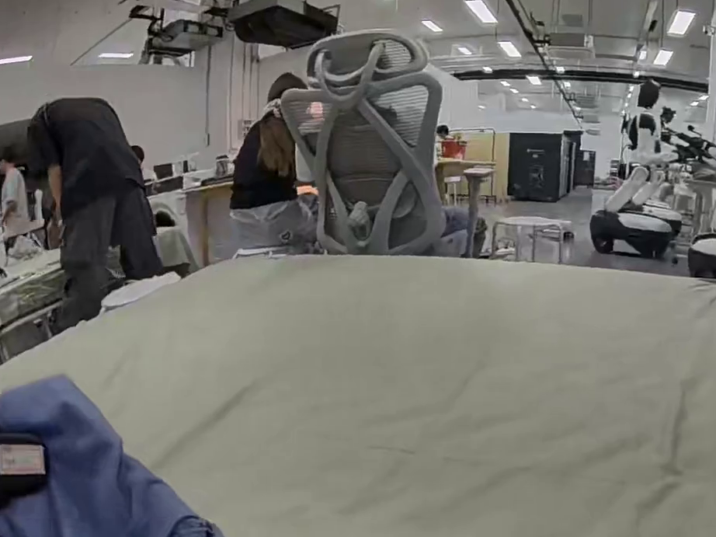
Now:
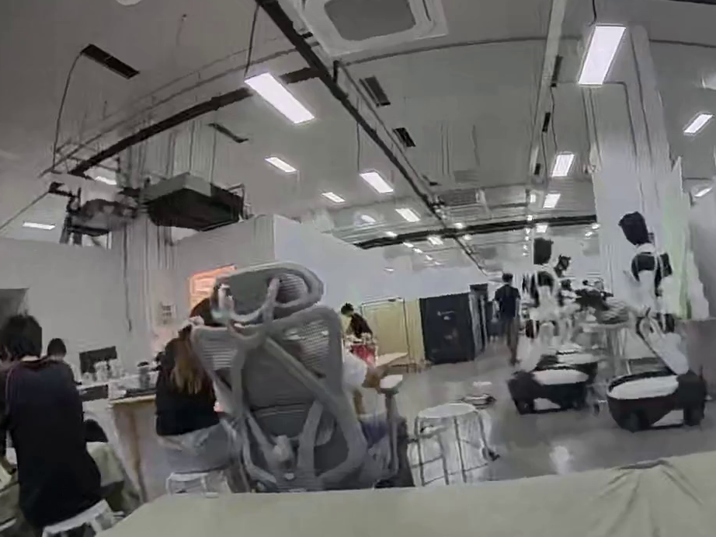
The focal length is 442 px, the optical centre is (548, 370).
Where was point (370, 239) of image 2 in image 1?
[465, 71]
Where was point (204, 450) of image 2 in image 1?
[276, 223]
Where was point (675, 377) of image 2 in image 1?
out of view
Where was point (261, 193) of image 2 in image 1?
[356, 15]
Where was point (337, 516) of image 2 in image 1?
[406, 272]
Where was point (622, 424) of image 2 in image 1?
[698, 281]
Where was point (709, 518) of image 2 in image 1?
out of view
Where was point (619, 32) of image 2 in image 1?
out of view
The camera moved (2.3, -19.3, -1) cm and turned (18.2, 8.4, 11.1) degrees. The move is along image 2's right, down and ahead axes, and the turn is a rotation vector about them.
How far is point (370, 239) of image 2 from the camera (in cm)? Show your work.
Same point in image 1: (465, 71)
Lens distortion: too large to triangulate
Depth by eye ≈ 736.1 cm
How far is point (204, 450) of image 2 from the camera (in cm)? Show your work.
Same point in image 1: (276, 223)
Lens distortion: too large to triangulate
Depth by eye ≈ 135.6 cm
